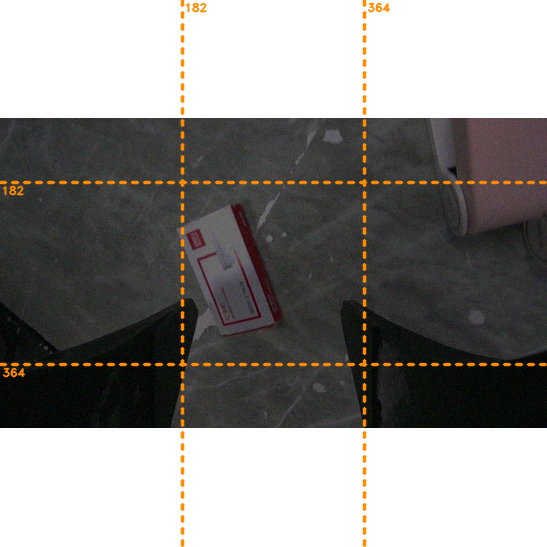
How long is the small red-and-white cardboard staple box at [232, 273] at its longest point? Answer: 0.070 metres
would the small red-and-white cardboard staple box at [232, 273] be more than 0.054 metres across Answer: No
